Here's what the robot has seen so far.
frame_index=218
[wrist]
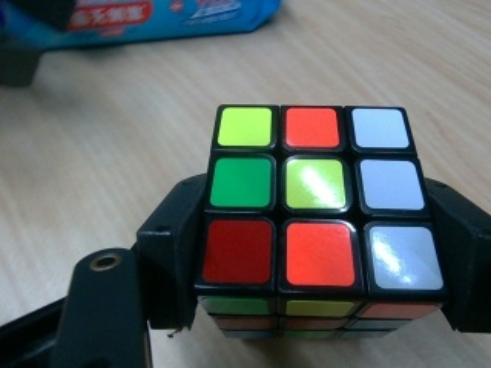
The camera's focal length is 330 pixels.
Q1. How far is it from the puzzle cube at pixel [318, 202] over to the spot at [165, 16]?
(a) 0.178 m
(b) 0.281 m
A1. (a) 0.178 m

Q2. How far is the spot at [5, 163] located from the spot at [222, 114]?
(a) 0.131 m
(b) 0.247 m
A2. (a) 0.131 m

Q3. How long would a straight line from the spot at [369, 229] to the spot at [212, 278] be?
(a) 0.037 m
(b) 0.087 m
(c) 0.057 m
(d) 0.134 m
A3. (a) 0.037 m

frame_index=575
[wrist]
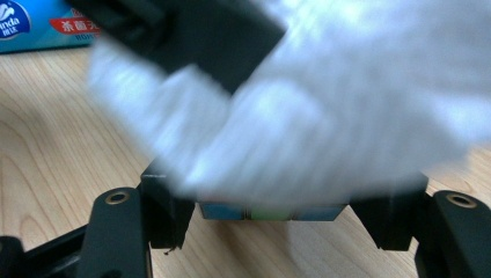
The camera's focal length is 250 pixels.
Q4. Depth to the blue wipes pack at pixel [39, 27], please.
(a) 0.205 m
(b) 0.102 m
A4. (a) 0.205 m

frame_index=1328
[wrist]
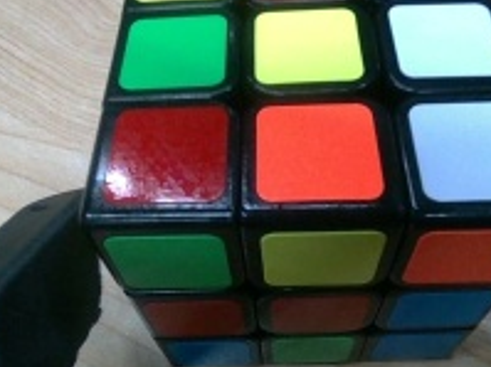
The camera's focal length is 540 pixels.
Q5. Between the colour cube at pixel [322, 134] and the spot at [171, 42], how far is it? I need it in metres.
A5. 0.025 m

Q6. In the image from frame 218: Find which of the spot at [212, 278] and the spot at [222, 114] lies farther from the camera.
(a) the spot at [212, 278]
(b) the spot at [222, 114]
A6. (b) the spot at [222, 114]

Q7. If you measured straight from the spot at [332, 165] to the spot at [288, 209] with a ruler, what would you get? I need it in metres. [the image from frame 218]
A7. 0.017 m

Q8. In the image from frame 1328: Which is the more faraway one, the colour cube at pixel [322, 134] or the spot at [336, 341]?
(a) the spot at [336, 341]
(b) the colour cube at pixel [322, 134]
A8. (a) the spot at [336, 341]

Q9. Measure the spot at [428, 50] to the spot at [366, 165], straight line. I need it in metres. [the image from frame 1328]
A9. 0.020 m

